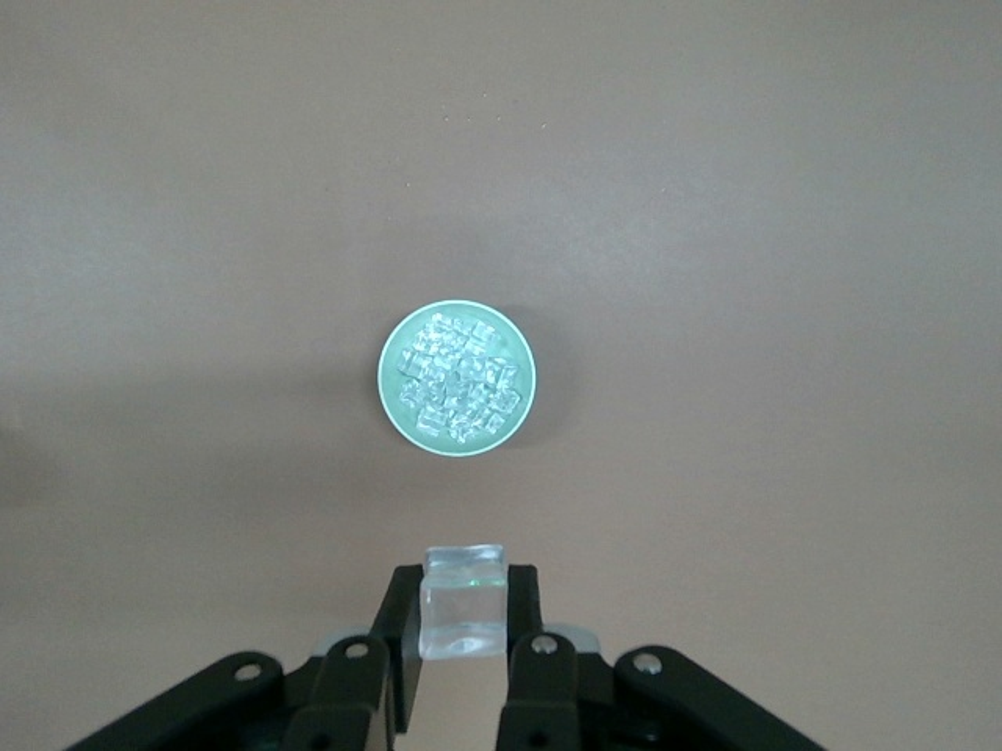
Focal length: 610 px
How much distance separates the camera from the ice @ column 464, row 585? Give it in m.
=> 0.140 m
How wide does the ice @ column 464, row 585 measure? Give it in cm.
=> 2.0 cm
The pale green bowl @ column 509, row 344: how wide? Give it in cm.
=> 13.7 cm
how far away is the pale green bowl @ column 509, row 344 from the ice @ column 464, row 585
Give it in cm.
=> 41.4 cm
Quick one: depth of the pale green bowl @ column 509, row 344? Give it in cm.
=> 54.6 cm
